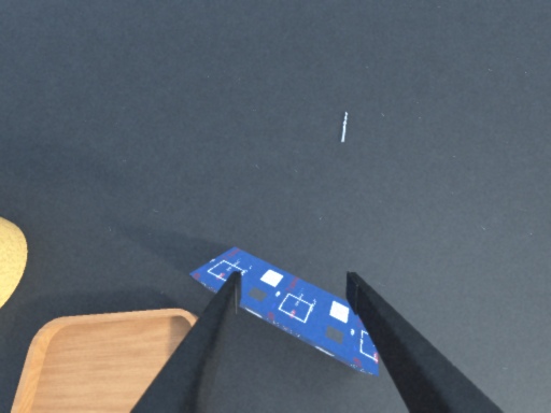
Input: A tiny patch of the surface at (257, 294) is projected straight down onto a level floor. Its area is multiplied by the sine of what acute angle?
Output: 38 degrees.
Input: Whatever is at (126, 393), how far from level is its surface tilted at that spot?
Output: 0 degrees.
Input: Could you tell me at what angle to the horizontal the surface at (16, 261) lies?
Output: 89 degrees.
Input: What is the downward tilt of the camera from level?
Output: 63 degrees.
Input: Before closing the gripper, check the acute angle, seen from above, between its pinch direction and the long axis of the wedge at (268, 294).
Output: 26 degrees.
